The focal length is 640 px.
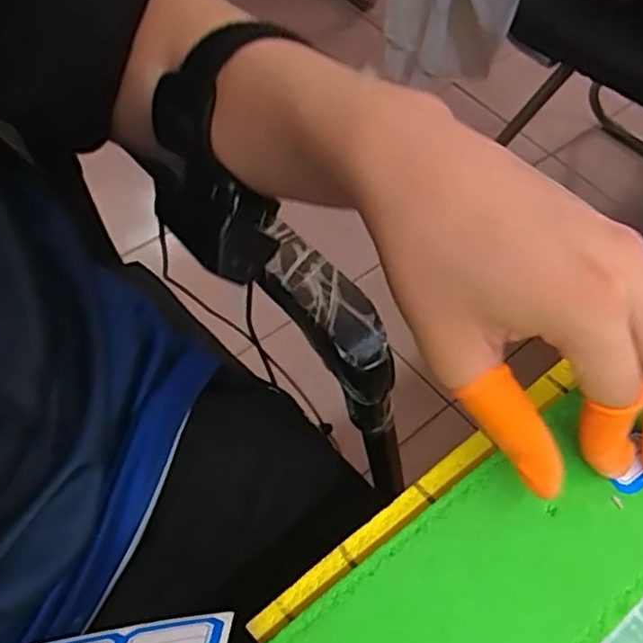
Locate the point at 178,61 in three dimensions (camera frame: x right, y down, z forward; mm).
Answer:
(-58, -111, 314)

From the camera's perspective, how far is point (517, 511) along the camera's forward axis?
0.245 meters

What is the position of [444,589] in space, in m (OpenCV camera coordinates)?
(0.047, 0.101, 0.227)

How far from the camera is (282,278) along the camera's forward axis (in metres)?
0.399

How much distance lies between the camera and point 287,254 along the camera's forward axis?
420mm

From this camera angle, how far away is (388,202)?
220mm

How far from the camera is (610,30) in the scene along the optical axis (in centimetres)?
84.5

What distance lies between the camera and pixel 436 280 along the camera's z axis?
217 millimetres

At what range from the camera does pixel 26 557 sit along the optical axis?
29.9 cm

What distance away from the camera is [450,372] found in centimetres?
22.8

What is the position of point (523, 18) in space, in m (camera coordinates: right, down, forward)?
(0.292, -0.417, 0.920)

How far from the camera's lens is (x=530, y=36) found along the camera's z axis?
93.1 centimetres
